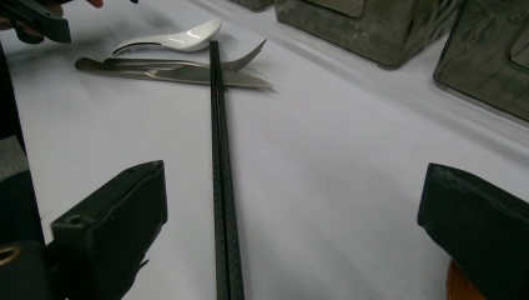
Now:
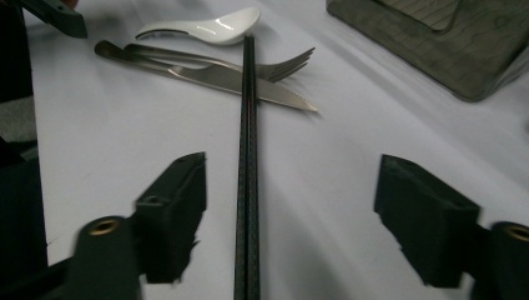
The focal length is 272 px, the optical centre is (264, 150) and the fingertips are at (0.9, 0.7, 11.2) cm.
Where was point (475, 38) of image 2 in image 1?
[381, 18]
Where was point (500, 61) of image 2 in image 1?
[402, 34]
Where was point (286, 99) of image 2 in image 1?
[247, 82]
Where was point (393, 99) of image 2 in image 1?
[334, 74]
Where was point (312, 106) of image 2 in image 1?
[268, 84]
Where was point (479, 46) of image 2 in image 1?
[385, 25]
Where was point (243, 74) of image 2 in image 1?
[211, 68]
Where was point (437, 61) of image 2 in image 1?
[362, 43]
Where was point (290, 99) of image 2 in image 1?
[250, 81]
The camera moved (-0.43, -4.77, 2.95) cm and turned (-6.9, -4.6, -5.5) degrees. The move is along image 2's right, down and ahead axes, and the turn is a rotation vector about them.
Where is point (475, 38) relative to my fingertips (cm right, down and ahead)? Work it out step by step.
In image 1: (381, 18)
Lens distortion: small
Corrected for the turn = (381, 18) rotated by (6.9, 4.6, 5.5) degrees = (433, -17)
Shift in y = -17 - 38 = -55 px
Pixels from centre = -17 - 150 = -167 px
Depth = (focal length * move down - pixels from centre * move ahead) / shift = (272 * (-4.77) - (-167) * 2.95) / (-55) = (-1297.44 - (-492.65)) / (-55) = -804.79 / (-55) = 14.6 cm
Right of the camera ~ 11.5 cm
Down from the camera ~ -6.1 cm
Offset = (right, down, depth) - fingertips = (11.5, -6.1, 14.6) - (0.9, 0.7, 11.2) = (10.6, -6.8, 3.4) cm
Between the fingers? no
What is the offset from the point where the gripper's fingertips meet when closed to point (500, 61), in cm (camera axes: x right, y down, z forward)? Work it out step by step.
In image 1: (402, 34)
Lens distortion: small
Corrected for the turn = (402, 34) rotated by (6.9, 4.6, 5.5) degrees = (454, 3)
Shift in y = 3 - 61 = -58 px
Pixels from centre = 3 - 150 = -147 px
Depth = (focal length * move down - pixels from centre * move ahead) / shift = (272 * (-4.77) - (-147) * 2.95) / (-58) = (-1297.44 - (-433.65)) / (-58) = -863.79 / (-58) = 14.9 cm
Right of the camera ~ 13.1 cm
Down from the camera ~ -4.9 cm
Offset = (right, down, depth) - fingertips = (13.1, -4.9, 14.9) - (0.9, 0.7, 11.2) = (12.2, -5.6, 3.7) cm
Between the fingers? no
